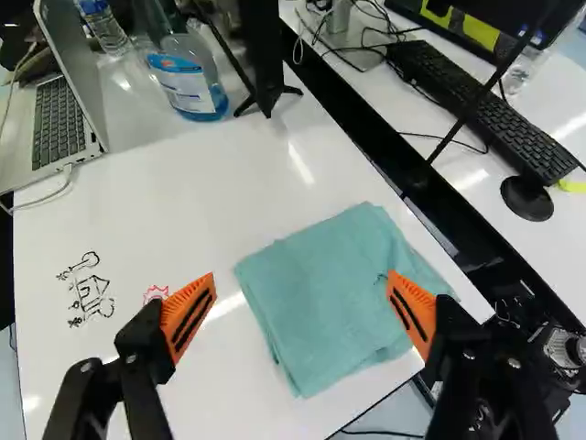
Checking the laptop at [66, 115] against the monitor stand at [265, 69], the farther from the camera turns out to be the laptop.
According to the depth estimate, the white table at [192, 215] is 357 mm from the camera.
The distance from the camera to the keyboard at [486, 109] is 419 mm.
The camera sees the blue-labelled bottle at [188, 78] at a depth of 363 mm.
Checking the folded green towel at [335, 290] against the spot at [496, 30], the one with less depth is the folded green towel at [335, 290].
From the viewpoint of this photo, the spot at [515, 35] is 321 mm away.
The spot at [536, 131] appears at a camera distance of 408 mm.
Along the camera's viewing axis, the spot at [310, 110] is 458 mm out.
